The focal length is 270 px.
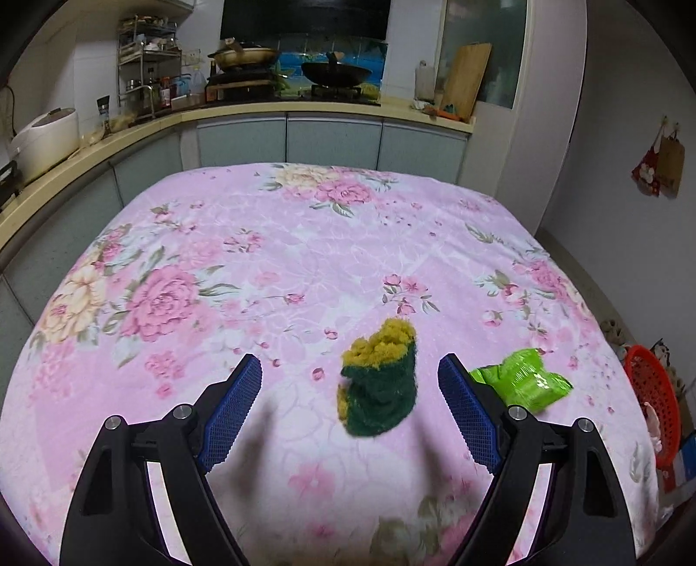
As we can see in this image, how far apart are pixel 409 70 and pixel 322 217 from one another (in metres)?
1.454

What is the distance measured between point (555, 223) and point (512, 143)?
1.685 metres

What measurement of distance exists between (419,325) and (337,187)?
0.247m

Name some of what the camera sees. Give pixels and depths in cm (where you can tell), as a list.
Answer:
- rice cooker (41, 142)
- bright green wrapper (522, 383): 13.7 cm
- kitchen counter (304, 109): 81.5 cm
- crumpled yellow-and-green sponge (377, 378): 11.8 cm
- pink flowered table cover (270, 261): 23.8 cm

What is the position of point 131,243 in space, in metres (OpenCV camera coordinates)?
(-0.251, -0.053, 0.233)

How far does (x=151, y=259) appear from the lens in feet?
0.717

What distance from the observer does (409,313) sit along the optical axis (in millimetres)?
209

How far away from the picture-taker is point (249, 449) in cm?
12.1

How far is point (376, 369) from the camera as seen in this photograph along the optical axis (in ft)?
0.379

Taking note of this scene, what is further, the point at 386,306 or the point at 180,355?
the point at 386,306

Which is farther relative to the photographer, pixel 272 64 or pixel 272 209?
pixel 272 64

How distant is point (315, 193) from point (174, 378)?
285 mm

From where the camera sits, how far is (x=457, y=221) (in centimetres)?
33.3

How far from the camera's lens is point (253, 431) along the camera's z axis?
13.0 centimetres

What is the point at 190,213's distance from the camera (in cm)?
28.5

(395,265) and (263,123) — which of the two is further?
(263,123)

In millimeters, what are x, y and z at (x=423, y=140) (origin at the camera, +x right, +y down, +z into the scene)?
(303, -595, 930)

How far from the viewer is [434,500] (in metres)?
0.107
